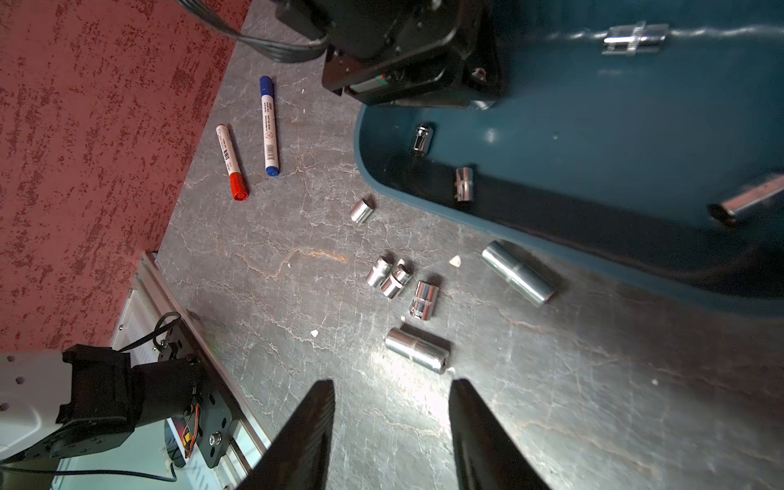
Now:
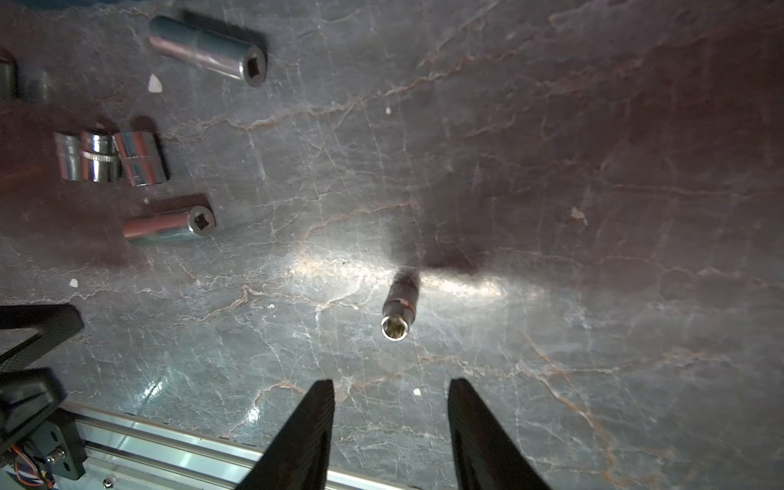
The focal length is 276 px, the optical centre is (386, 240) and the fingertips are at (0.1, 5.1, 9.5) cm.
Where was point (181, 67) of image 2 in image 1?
[481, 262]
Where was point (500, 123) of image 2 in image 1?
out of view
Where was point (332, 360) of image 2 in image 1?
out of view
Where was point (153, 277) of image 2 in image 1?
[372, 367]
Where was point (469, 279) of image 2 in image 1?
out of view
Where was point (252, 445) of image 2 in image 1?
out of view
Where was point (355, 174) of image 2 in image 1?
[598, 409]
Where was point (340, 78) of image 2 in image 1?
[615, 335]
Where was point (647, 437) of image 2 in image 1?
out of view
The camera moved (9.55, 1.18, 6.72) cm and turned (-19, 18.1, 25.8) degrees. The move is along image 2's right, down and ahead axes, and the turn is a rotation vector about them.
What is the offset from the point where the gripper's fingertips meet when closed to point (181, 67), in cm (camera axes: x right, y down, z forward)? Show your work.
Match in image 1: (481, 262)
Lens distortion: small
Corrected for the turn = (481, 262) rotated by (19, -18.1, -25.8) degrees = (374, 148)
Shift in x = 374 − 181 = 193 px
Pixels from centre = 374 − 386 = -12 px
Depth = (focal length × move right − pixels from centre × move ahead) ÷ shift = (276 × 9.55 − (-12) × 6.72) ÷ 193 = (2635.8 − (-80.64)) ÷ 193 = 2716.44 ÷ 193 = 14.1 cm
Right of the camera ≈ -10.5 cm
Down from the camera ≈ -8.3 cm
Offset = (right, down, depth) − fingertips = (-10.5, -8.3, 14.1) − (0.1, 5.1, 9.5) = (-10.6, -13.4, 4.6) cm
Between the fingers? no
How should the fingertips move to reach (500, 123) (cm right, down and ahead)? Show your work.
Match in image 1: out of view, so can't triangulate
Estimated depth ≈ 11.9 cm
Right of the camera ≈ 4.9 cm
Down from the camera ≈ -4.7 cm
Offset = (right, down, depth) − fingertips = (4.9, -4.7, 11.9) − (0.1, 5.1, 9.5) = (4.8, -9.8, 2.4) cm
Between the fingers? no
